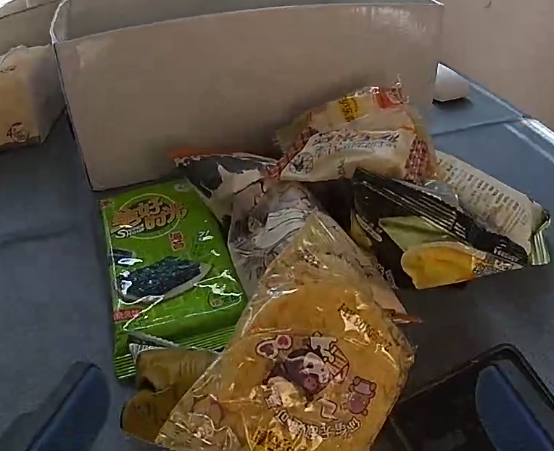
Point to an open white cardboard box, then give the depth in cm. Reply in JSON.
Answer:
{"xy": [247, 81], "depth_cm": 29.8}

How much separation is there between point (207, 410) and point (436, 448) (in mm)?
95

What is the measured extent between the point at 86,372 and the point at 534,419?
4.08 inches

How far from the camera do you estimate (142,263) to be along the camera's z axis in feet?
0.790

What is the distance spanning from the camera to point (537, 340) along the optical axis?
0.679 feet

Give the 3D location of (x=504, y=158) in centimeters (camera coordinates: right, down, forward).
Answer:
(19.5, -5.8, 34.5)

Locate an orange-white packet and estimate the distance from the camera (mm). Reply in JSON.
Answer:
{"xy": [363, 139], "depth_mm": 230}

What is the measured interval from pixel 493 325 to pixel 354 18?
0.221m

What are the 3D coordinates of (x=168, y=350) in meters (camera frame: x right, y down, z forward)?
(-0.044, 0.050, 0.172)

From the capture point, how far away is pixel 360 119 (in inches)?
10.52

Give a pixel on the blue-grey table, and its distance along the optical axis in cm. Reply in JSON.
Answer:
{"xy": [15, 314], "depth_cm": 23.0}

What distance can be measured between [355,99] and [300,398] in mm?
193

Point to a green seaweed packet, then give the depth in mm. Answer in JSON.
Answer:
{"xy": [171, 270], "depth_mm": 239}

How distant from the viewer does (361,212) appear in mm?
196

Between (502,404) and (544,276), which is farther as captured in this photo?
(544,276)

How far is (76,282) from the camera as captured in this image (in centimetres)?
25.0

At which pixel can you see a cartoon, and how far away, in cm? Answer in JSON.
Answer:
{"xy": [298, 372], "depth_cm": 15.0}

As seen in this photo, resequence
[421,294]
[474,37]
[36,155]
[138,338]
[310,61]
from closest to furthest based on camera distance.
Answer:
1. [138,338]
2. [421,294]
3. [310,61]
4. [36,155]
5. [474,37]

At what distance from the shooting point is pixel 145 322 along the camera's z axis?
20.9 cm

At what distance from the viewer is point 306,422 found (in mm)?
147

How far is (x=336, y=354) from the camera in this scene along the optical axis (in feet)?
0.516

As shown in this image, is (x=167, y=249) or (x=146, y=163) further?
(x=146, y=163)
